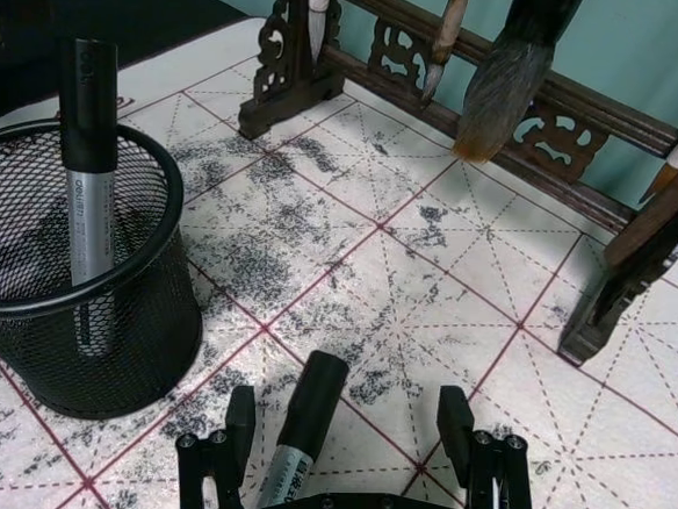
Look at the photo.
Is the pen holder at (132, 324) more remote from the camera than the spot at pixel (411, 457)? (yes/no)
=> No.
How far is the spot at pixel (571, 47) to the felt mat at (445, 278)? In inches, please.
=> 7.2 in.
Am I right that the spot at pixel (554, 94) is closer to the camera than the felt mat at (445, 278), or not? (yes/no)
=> Yes.
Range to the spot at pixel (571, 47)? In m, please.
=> 0.306 m.
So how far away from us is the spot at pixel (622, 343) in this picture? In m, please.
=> 0.256 m.
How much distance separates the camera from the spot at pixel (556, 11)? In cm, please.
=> 18.6 cm.
